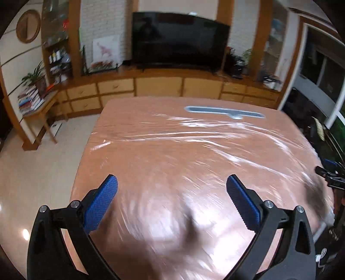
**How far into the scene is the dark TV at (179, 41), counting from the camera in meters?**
1.243 meters

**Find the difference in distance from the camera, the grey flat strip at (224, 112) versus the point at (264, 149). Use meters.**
0.083 meters

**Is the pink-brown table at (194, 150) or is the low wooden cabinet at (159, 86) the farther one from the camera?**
The low wooden cabinet

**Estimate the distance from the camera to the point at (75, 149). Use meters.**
1.127 meters

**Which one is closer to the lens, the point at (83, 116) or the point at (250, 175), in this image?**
The point at (250, 175)

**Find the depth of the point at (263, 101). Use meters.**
1.898 meters

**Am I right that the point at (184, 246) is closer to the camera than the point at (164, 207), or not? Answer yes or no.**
Yes

